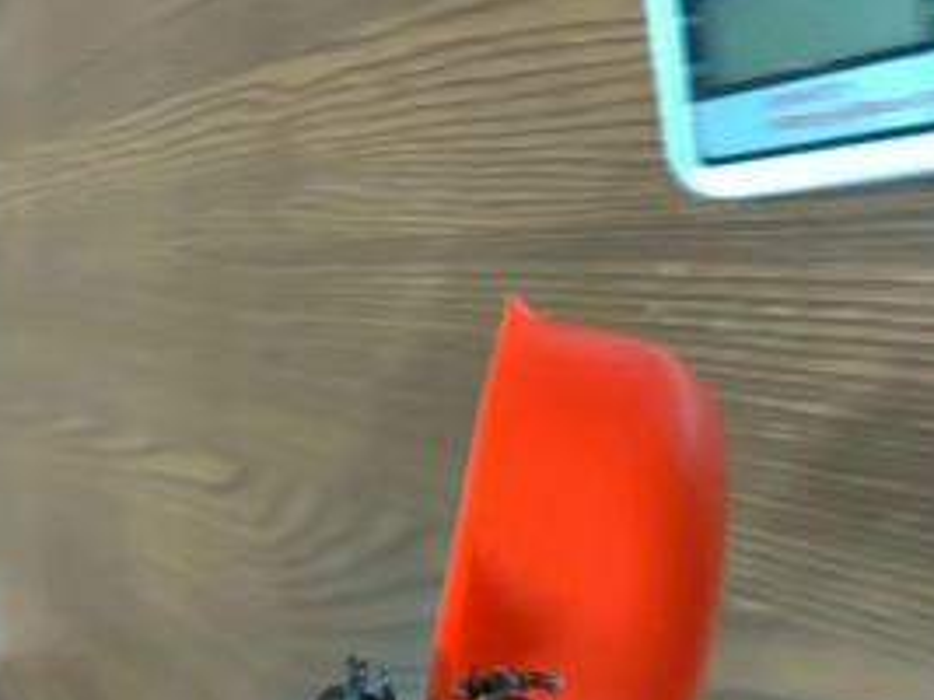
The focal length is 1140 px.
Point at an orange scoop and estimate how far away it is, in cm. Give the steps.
Location: (585, 554)
Endpoints: (457, 541), (717, 593)
Size in the image = sqrt((717 - 457)^2 + (593 - 541)^2) = 265 px
Real size ≈ 2.9 cm
Distance from the camera = focal length * real size / size in the image = 1140 * 2.9 / 265 = 12.5 cm
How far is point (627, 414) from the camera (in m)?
0.122
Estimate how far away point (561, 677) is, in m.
0.114
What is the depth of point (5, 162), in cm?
75.0
